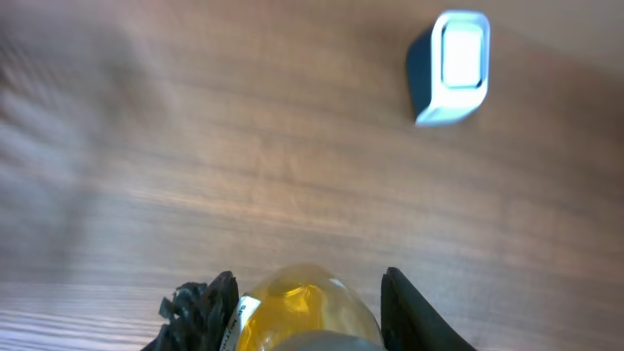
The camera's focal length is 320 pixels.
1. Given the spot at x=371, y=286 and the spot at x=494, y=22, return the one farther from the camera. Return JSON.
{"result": "spot at x=494, y=22"}
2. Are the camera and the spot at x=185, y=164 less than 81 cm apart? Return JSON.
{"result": true}
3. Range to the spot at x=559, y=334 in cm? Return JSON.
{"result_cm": 47}
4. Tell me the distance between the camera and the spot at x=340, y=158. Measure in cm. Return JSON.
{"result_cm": 41}
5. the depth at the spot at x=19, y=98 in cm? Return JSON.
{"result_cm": 32}
